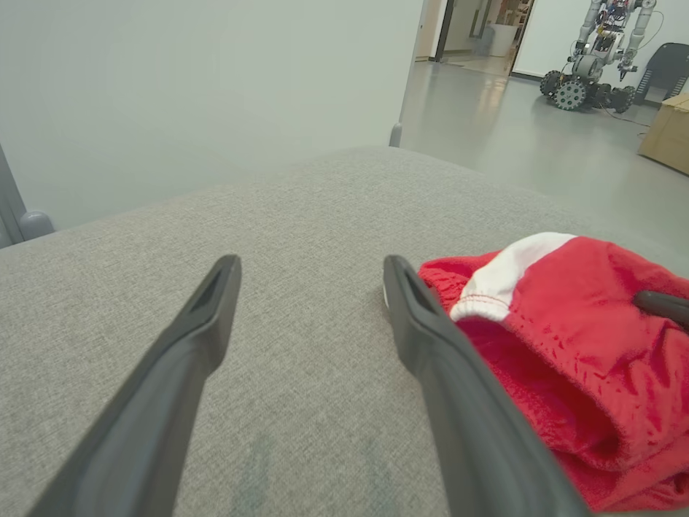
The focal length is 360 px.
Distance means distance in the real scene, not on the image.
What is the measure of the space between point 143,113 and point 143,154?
71mm

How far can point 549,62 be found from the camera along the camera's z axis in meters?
3.785

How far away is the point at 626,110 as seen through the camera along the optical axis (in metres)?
3.743

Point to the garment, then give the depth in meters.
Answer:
[570, 339], 0.177 meters

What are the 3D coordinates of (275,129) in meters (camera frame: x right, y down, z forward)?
(-0.153, -0.286, 0.770)

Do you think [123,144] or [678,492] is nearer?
[678,492]

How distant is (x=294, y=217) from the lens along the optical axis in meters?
0.319

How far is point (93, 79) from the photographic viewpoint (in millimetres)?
467

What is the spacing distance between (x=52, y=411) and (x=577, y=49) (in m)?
4.612

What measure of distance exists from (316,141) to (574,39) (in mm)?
3994

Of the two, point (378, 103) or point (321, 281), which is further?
point (378, 103)

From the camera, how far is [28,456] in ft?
0.420

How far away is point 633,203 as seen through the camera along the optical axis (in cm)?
209.2

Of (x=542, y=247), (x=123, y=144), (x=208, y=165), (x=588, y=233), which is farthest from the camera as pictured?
(x=208, y=165)

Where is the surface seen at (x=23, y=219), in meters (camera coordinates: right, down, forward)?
(-0.487, -0.058, 0.477)

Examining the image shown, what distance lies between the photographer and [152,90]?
0.537 m

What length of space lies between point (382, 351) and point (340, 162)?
0.319 metres

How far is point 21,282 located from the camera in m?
0.209
